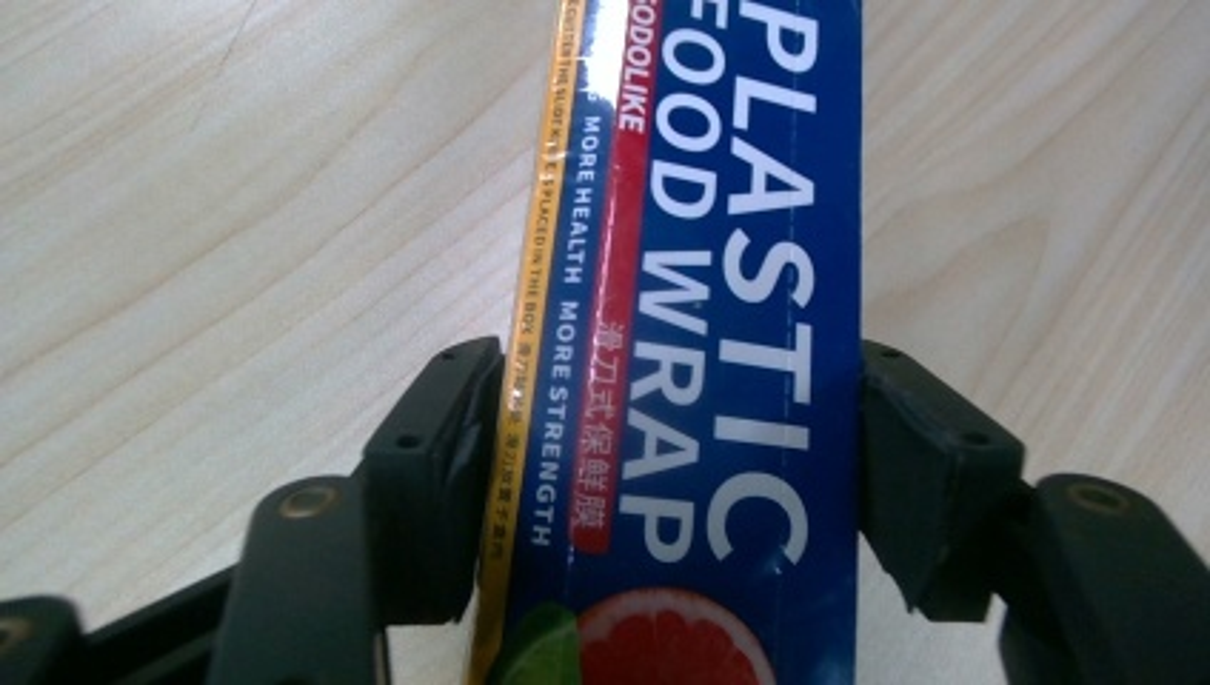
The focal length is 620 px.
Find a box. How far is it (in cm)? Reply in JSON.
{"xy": [669, 569], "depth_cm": 7.6}
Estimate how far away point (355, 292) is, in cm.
13.4
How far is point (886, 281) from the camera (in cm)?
14.9
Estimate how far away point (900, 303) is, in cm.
14.8
